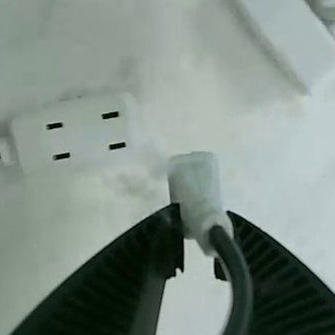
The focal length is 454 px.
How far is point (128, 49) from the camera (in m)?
0.196
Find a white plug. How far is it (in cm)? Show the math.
Pixel: (194, 186)
Endpoints: (179, 209), (221, 199)
Size in pixels = sqrt((221 - 179)^2 + (209 - 199)^2) = 43 px
Actual size: about 1.3 cm
Depth = focal length * actual size / size in pixels = 454 * 1.3 / 43 = 13.7 cm
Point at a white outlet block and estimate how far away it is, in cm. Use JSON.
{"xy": [73, 132], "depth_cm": 19.5}
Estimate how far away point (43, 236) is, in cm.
19.6
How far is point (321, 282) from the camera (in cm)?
10.0
